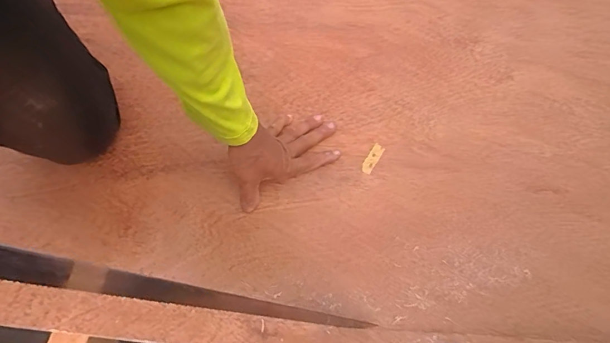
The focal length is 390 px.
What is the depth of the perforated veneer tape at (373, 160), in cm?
54.2
